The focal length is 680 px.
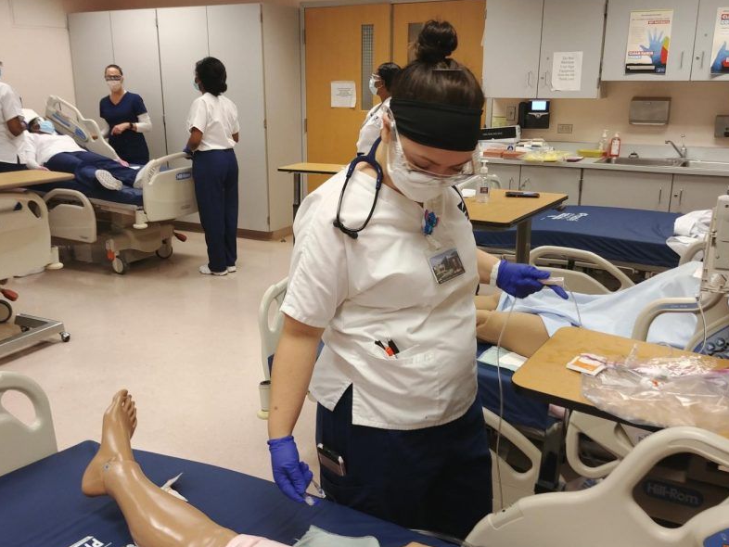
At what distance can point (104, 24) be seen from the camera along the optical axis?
21.4 ft

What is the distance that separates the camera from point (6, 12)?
20.3 feet

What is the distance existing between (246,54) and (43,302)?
2.77 meters

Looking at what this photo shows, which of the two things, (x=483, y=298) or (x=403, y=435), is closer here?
(x=403, y=435)

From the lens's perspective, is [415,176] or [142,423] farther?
[142,423]

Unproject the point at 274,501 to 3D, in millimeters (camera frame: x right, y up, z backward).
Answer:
(-230, -585, -1718)

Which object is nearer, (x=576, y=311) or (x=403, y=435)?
(x=403, y=435)

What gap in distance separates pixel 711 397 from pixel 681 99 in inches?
173

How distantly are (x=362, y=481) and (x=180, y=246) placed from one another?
16.9ft

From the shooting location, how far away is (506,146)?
5.67 m

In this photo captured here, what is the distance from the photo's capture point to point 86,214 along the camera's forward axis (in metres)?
4.94

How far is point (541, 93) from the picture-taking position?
5.41 meters

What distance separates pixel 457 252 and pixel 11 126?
13.5 feet

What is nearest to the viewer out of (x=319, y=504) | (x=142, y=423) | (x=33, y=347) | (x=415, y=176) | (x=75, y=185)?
(x=415, y=176)

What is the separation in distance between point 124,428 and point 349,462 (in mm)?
716

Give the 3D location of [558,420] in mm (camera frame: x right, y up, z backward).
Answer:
(527, -399, -1830)

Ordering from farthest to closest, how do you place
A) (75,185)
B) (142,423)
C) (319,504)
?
(75,185) → (142,423) → (319,504)

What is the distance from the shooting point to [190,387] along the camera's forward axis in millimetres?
3400

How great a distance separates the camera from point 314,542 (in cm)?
151

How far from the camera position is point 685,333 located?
94.0 inches

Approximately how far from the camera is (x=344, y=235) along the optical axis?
1.38 metres

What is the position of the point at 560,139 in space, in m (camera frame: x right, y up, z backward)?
(1.67, 1.14, -5.79)

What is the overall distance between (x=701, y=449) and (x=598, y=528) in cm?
27
